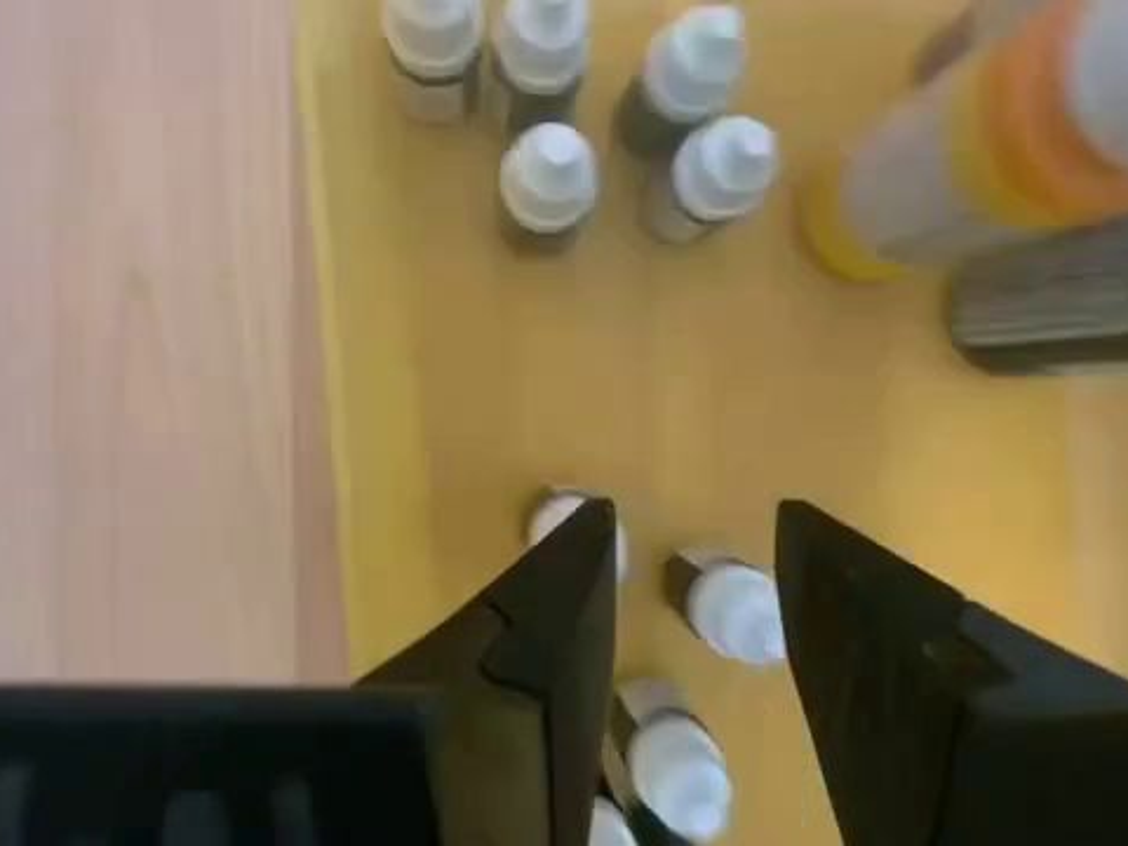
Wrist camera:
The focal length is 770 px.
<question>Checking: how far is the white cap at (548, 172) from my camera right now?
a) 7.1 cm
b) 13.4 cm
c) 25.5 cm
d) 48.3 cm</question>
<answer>b)</answer>
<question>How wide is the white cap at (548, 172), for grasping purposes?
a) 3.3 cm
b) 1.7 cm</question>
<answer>b)</answer>
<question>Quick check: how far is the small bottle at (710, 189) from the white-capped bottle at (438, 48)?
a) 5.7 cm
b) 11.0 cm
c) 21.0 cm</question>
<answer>a)</answer>
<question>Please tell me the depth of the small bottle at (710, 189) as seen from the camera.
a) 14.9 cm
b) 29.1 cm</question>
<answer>a)</answer>
